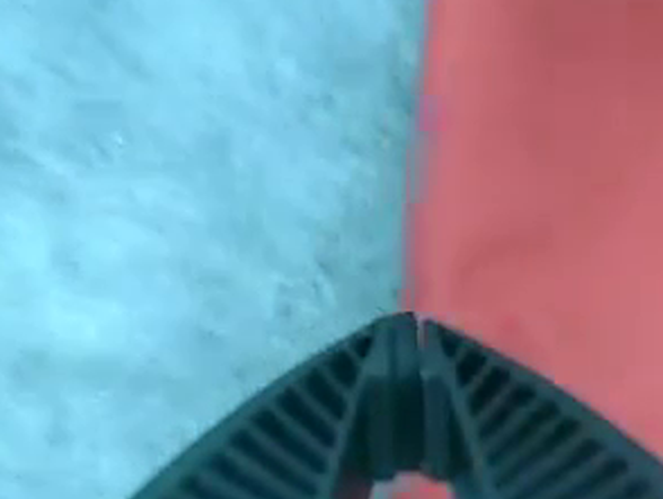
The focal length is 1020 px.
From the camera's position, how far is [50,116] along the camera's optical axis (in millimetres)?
225

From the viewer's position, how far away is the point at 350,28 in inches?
8.80

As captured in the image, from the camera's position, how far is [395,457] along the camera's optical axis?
0.122 metres

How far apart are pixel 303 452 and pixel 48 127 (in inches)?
5.45

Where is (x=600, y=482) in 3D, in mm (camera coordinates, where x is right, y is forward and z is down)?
(26, 96, 22)

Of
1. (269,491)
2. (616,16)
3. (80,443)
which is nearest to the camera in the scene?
(269,491)

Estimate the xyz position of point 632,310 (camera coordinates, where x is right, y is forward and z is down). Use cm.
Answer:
(6.5, 21.7, 1.4)

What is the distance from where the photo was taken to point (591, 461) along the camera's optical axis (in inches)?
3.88

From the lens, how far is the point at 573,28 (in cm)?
21.5

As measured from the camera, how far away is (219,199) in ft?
0.753

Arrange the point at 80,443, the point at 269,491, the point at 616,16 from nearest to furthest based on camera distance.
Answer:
1. the point at 269,491
2. the point at 616,16
3. the point at 80,443

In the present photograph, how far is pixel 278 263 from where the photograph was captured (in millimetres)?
233

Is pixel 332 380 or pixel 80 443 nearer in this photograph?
pixel 332 380

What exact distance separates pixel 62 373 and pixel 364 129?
0.084 meters

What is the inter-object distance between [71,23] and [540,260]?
0.366 feet

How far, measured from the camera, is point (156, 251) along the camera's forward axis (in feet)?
0.759

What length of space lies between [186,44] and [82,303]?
2.39 inches

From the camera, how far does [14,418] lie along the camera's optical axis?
23.8cm

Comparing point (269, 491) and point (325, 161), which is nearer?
point (269, 491)

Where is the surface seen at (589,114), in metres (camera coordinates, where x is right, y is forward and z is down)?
(0.057, 0.220, -0.030)

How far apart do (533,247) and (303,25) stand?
0.070 m

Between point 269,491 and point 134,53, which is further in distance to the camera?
point 134,53

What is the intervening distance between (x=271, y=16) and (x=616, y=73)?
0.252 ft
